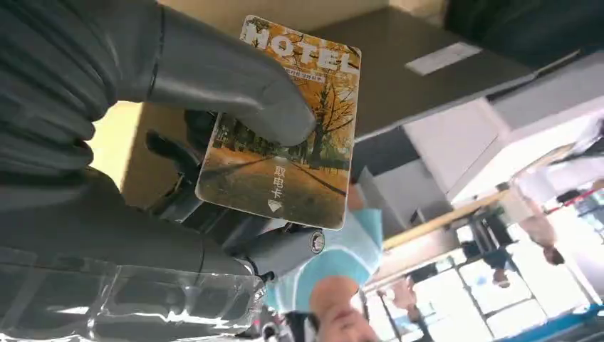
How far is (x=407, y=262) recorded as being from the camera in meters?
2.891
